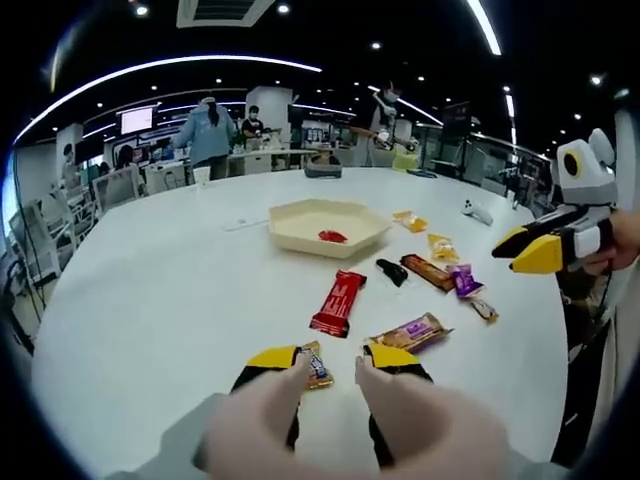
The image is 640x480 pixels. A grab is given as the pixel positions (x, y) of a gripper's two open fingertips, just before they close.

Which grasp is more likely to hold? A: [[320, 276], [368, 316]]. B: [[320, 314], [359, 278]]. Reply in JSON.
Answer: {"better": "A", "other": "finger_hits_object"}

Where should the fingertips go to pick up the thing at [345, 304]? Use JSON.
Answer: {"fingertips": [[320, 292], [363, 305]]}

